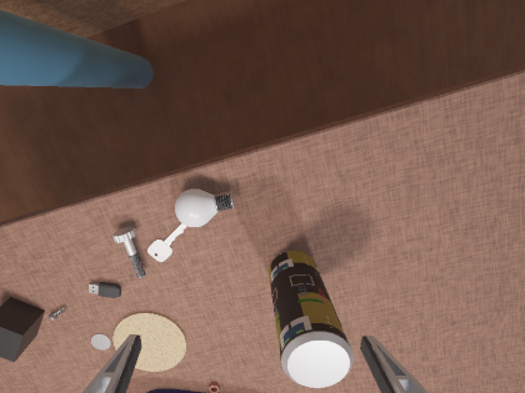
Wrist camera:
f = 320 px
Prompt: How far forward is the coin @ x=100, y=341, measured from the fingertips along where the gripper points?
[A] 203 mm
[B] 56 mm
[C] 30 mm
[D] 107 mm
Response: [A] 203 mm

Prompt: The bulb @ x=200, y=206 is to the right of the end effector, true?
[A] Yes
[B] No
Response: [B] No

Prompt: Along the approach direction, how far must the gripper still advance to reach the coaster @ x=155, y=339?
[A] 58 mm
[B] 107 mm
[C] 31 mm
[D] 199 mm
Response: [D] 199 mm

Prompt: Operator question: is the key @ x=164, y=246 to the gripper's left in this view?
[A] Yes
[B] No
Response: [A] Yes

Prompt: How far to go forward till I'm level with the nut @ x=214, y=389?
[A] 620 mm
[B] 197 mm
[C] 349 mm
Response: [B] 197 mm

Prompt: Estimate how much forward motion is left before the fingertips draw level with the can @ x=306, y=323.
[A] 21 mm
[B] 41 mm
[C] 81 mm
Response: [C] 81 mm

